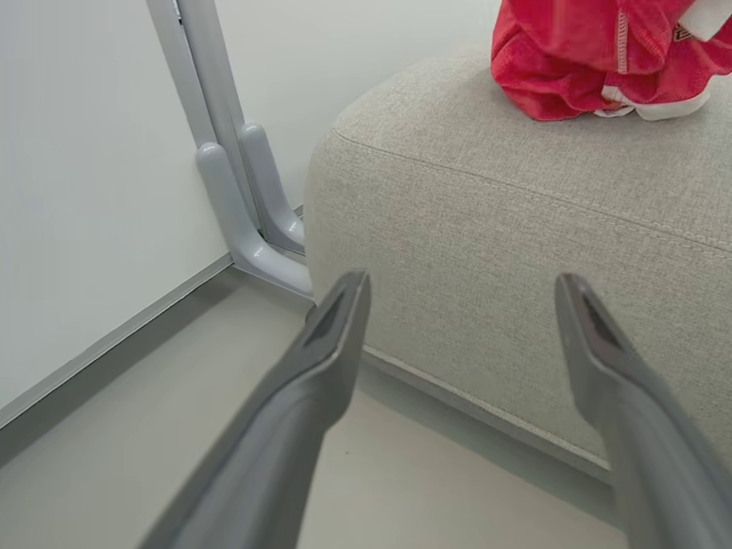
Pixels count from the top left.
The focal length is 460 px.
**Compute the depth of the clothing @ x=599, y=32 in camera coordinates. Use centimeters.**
26.6 cm

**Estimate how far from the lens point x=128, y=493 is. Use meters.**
0.526 m

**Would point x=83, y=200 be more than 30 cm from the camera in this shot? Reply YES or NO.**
YES

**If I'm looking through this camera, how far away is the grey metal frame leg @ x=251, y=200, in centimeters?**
69.3 cm

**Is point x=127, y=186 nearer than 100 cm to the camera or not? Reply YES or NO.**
YES

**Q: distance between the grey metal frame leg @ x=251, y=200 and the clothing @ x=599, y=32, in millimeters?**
527 mm

